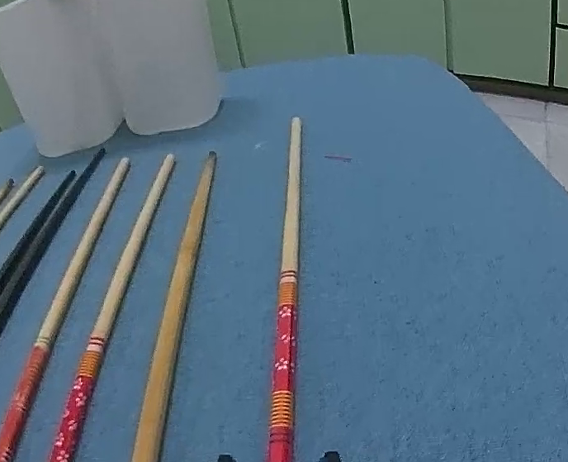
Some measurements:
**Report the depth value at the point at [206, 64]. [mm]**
328mm.

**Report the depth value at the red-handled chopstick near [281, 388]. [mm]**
142mm.

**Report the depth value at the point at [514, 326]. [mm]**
154mm.

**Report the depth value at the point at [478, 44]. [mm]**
1613mm.

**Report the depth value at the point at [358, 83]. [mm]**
369mm.

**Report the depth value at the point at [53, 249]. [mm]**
242mm.

